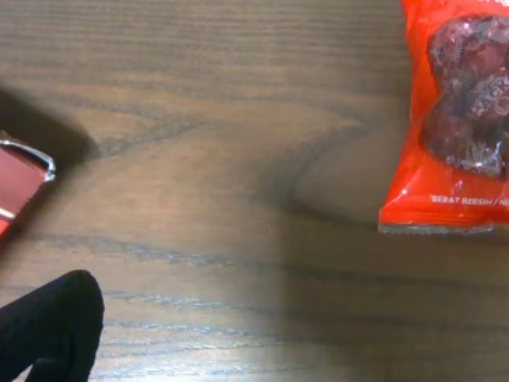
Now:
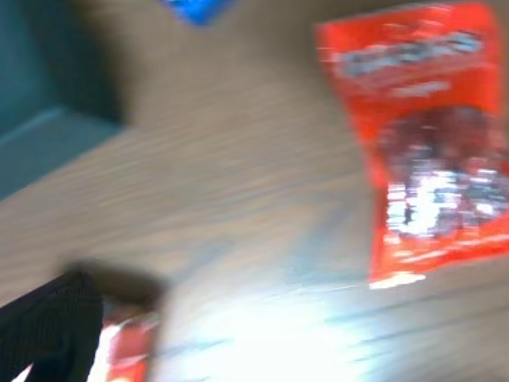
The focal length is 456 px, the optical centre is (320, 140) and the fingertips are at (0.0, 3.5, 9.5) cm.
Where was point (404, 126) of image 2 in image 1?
[475, 29]
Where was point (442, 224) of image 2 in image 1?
[496, 162]
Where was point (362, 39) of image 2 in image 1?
out of view
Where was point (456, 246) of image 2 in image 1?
out of view
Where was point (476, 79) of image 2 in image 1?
out of view
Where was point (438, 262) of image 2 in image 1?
[480, 218]
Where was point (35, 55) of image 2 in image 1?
out of view
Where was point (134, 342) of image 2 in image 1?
[7, 178]
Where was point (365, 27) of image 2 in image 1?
out of view
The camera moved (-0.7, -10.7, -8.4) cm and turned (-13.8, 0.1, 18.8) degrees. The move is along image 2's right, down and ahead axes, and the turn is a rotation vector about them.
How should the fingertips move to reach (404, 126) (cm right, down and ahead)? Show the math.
Same point in image 1: (475, 29)
Lens distortion: small
Corrected for the turn = (475, 29) rotated by (13.8, -0.1, -18.8) degrees = (423, -146)
Parallax in y = -146 − 126 = -272 px
Pixels from centre = -146 − 140 = -286 px
Depth = (focal length × move down − pixels from centre × move ahead) ÷ parallax = (456 × (-10.7) − (-286) × (-8.4)) ÷ (-272) = (-4879.2 − 2402.4) ÷ (-272) = -7281.6 ÷ (-272) = 26.8 cm
Right of the camera = (x − centre x) × depth ÷ focal length = (404 − 320) × 26.8 ÷ 456 = 4.9 cm
Down from the camera = (y − centre y) × depth ÷ focal length = (126 − 140) × 26.8 ÷ 456 = -0.8 cm
From the fingertips = (right, down, depth) − fingertips = (4.9, -0.8, 26.8) − (0.0, 3.5, 9.5) = (4.9, -4.3, 17.3) cm
Between the fingers? no
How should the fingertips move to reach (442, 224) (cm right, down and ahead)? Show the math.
Same point in image 1: (496, 162)
Lens distortion: small
Corrected for the turn = (496, 162) rotated by (13.8, -0.1, -18.8) degrees = (480, -7)
Parallax in y = -7 − 224 = -231 px
Pixels from centre = -7 − 140 = -147 px
Depth = (focal length × move down − pixels from centre × move ahead) ÷ parallax = (456 × (-10.7) − (-147) × (-8.4)) ÷ (-231) = (-4879.2 − 1234.8) ÷ (-231) = -6114 ÷ (-231) = 26.5 cm
Right of the camera = (x − centre x) × depth ÷ focal length = (442 − 320) × 26.5 ÷ 456 = 7.1 cm
Down from the camera = (y − centre y) × depth ÷ focal length = (224 − 140) × 26.5 ÷ 456 = 4.9 cm
From the fingertips = (right, down, depth) − fingertips = (7.1, 4.9, 26.5) − (0.0, 3.5, 9.5) = (7.1, 1.4, 17.0) cm
Between the fingers? no
